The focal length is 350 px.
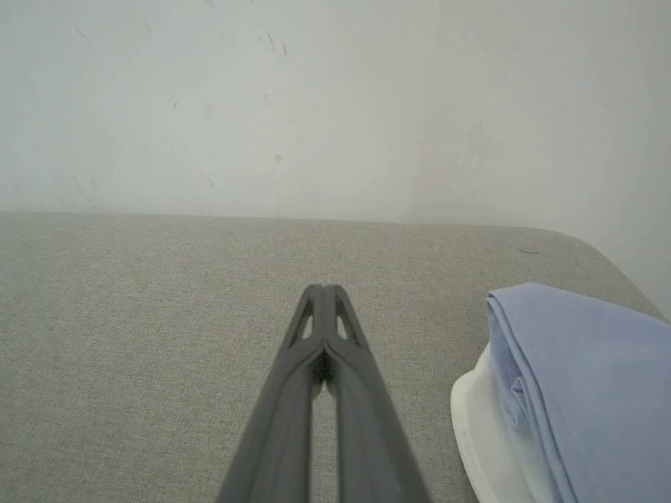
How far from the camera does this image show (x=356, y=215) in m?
0.615

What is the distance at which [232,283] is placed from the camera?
13.14 inches

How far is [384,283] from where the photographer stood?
0.337 m

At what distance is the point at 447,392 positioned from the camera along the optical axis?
9.44 inches

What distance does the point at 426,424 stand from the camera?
22.1cm

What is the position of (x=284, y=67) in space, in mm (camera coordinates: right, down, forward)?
(-74, -266, 492)

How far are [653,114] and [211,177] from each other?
2.240 feet

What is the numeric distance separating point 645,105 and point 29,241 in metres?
0.836

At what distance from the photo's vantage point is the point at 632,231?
1.905 feet

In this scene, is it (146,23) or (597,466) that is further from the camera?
(146,23)

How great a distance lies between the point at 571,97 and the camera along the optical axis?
0.479m

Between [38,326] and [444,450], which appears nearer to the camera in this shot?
[444,450]

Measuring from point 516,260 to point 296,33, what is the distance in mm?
408

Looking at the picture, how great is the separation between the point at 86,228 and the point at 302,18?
0.398 m

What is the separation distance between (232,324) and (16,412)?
0.508 ft

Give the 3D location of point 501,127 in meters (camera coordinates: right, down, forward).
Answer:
(0.245, -0.183, 0.511)

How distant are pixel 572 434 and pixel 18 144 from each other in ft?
2.862

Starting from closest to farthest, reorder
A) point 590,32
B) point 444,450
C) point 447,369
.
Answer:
point 444,450 → point 447,369 → point 590,32

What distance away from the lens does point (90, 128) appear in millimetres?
569

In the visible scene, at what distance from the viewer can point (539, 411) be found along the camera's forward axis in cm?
18.8

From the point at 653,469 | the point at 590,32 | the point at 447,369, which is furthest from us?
the point at 590,32

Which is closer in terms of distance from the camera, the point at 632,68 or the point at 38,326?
the point at 38,326

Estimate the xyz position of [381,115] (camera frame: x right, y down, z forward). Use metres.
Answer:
(0.069, -0.204, 0.518)
